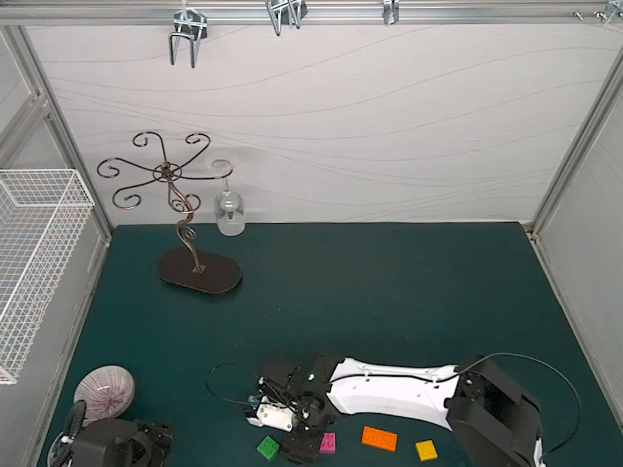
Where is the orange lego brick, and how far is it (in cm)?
(385, 441), 86.4 cm
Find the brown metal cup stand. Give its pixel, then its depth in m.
(208, 270), 1.122 m
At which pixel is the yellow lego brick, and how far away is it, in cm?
(426, 449), 85.5 cm
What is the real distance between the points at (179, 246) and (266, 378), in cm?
48.3
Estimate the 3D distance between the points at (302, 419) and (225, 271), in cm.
49.8
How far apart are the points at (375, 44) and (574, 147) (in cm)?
54.9
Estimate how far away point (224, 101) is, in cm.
98.6
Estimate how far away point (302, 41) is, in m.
0.878
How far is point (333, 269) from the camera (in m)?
1.165
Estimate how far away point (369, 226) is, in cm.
124.7
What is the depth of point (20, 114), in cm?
88.5
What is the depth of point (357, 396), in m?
0.593
